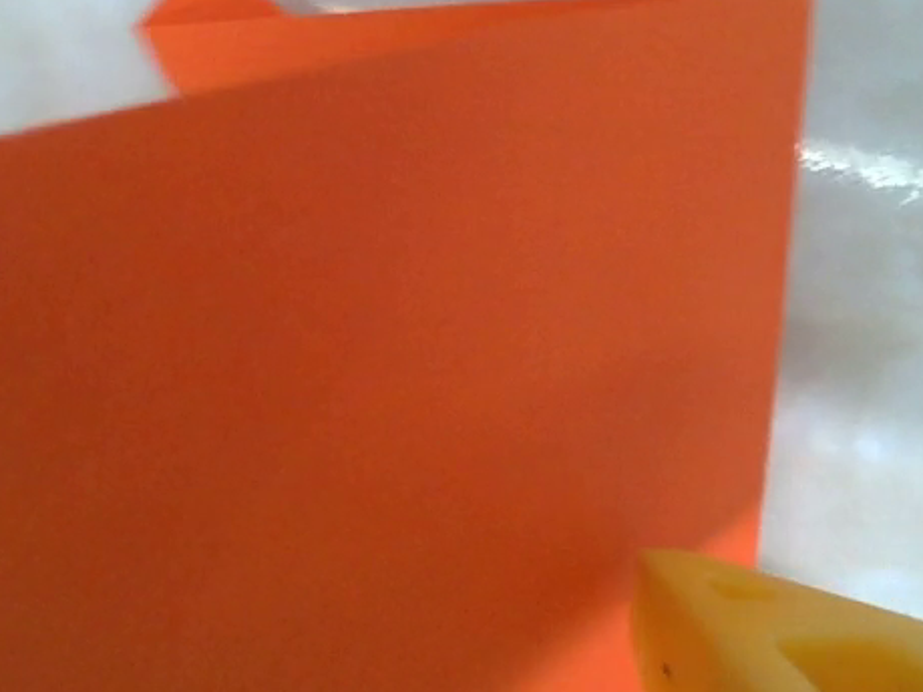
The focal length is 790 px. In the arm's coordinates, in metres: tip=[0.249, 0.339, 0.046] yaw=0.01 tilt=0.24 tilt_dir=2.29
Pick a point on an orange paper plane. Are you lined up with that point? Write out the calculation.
Orange paper plane: pixel (328, 359)
Going straight down, the gripper lands at: (414, 586)
Offset right in the image ≈ -0.004 m
Offset up in the image ≈ 0.036 m
Image right, in the arm's axes = (cos(yaw), sin(yaw)) = (cos(0.01), sin(0.01)) = (1.000, 0.010)
Image up, in the arm's axes = (-sin(yaw), cos(yaw)) = (-0.010, 1.000)
Move = offset right × image right + offset up × image up = -0.004 × (1.000, 0.010) + 0.036 × (-0.010, 1.000) = (-0.004, 0.036) m
Goal = tip + move = (0.249, 0.339) + (-0.004, 0.036) = (0.245, 0.375) m
Length of the move = √((-0.004)² + 0.036²) = 0.036 m
Lined up (within 0.02 m)? 0.036 ≥ 0.02, so no
